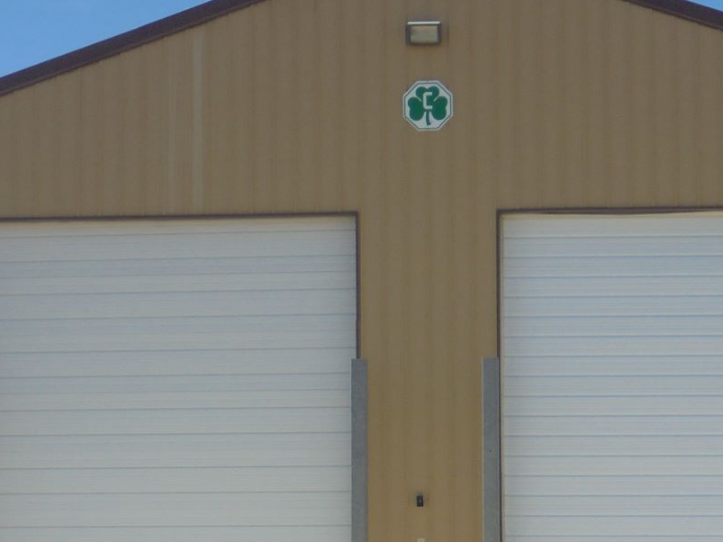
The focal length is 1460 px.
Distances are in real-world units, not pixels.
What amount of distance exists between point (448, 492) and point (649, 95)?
13.5ft

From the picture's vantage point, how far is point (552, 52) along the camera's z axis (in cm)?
1378

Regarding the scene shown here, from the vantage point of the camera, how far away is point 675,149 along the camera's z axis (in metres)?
13.5

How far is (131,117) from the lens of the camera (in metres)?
14.2

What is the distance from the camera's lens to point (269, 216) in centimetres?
1395

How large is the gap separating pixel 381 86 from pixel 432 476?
370 cm

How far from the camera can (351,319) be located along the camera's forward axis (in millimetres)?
13819

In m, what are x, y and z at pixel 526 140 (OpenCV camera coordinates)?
(1.54, -1.22, 13.68)

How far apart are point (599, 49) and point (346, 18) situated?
2409 mm

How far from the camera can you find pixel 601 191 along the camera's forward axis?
13.6m

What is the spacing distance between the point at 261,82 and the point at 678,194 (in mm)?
4073

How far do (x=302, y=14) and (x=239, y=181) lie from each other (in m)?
1.70

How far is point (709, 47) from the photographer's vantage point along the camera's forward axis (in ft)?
44.6

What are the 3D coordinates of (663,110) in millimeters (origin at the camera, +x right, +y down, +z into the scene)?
(2801, -1490, 13588)

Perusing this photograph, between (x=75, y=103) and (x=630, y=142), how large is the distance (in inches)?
209

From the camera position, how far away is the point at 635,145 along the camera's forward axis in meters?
13.6

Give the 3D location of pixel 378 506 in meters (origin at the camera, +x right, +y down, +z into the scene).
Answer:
(0.16, 2.17, 13.36)

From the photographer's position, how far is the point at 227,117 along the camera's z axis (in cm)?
1412
